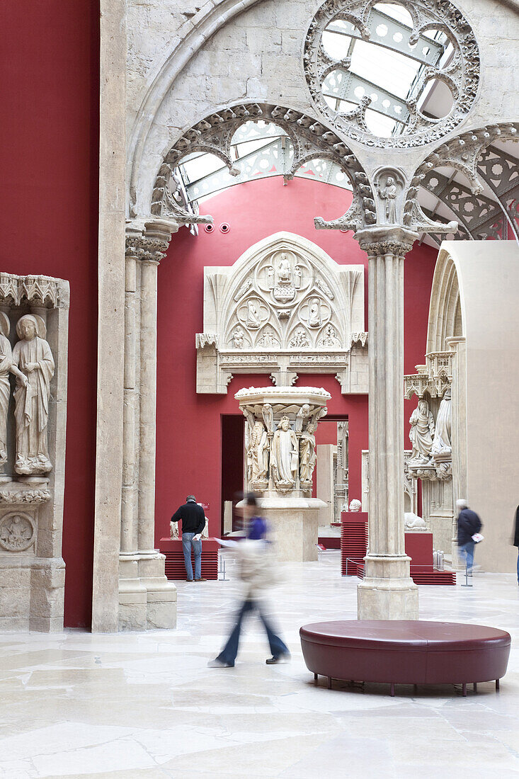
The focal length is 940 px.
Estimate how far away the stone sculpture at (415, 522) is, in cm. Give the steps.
Opposite edges: (404, 524), (426, 524)
Real span ≈ 34.4 cm
Span in pixels = 426 - 404 = 22 px
Distance = focal length · real span / span in pixels = 940 · 34.4 / 22 = 1469.8 cm
